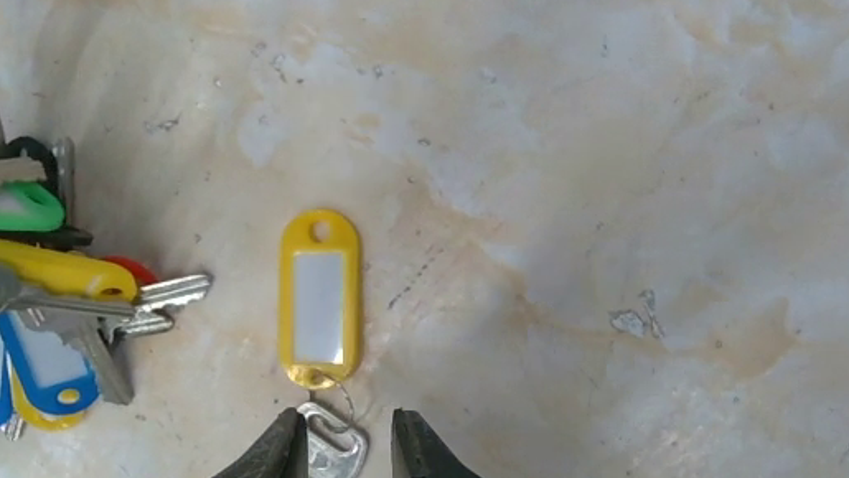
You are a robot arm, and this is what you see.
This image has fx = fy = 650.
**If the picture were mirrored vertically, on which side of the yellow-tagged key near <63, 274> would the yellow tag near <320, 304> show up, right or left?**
right

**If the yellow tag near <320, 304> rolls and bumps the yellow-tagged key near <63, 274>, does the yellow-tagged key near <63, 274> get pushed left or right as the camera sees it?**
left

